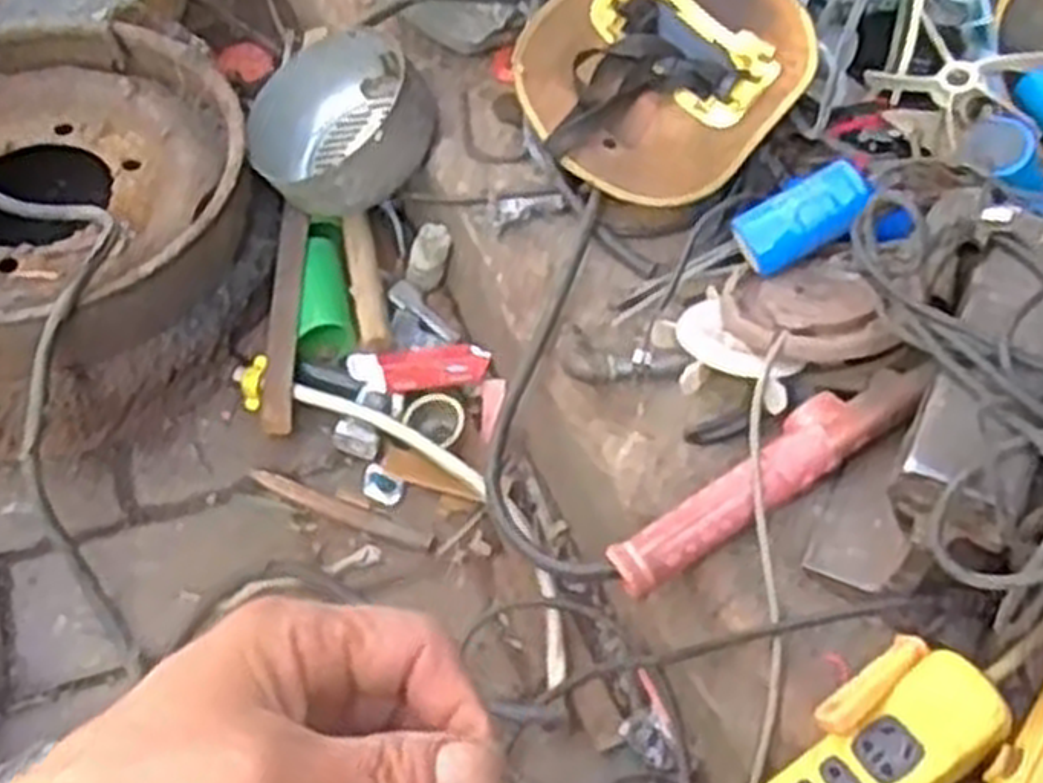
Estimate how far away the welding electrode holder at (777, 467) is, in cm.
82.9
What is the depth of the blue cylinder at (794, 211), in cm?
90.2
